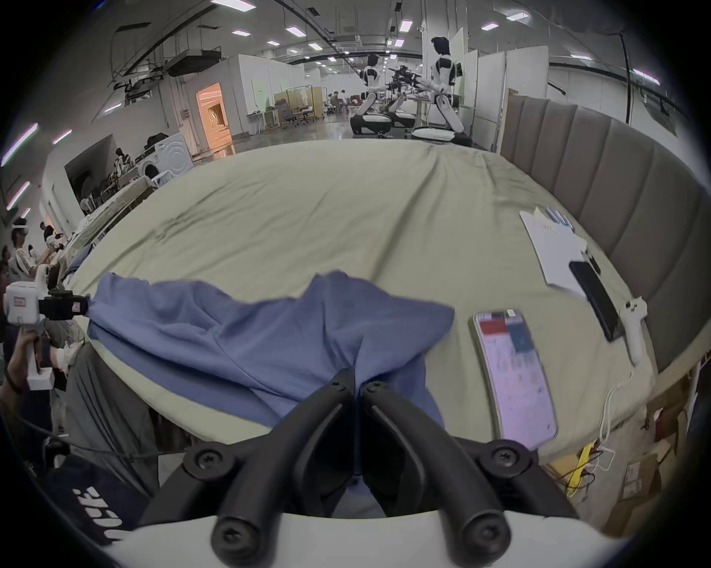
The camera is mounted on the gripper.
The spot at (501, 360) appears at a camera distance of 16.3 cm.
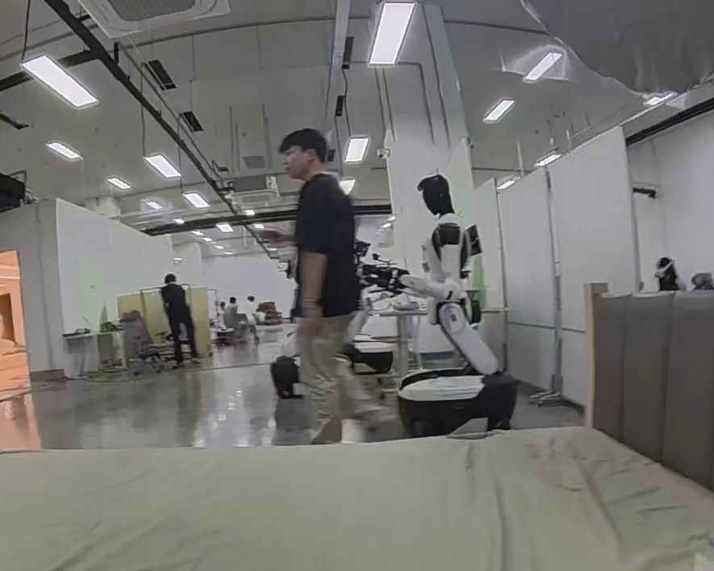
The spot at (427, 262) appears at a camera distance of 285.7 cm.
